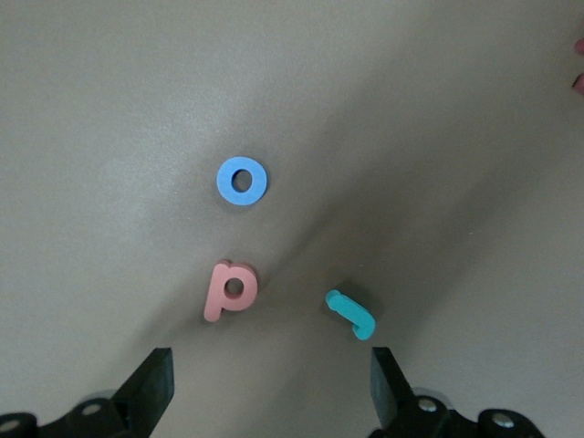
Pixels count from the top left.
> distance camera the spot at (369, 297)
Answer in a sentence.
That's 20.5cm.
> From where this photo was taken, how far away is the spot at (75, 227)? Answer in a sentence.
The spot at (75, 227) sits about 18.1cm away.
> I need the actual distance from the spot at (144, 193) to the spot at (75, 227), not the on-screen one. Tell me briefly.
Estimated: 4.0cm.
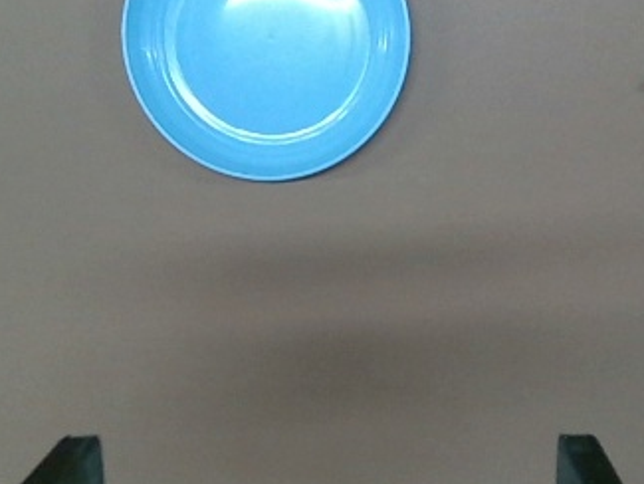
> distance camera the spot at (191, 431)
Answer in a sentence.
That's 61.1cm.
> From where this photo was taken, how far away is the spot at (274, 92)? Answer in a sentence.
The spot at (274, 92) sits about 54.7cm away.
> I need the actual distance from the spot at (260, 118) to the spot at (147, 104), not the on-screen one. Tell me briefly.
Estimated: 7.9cm.
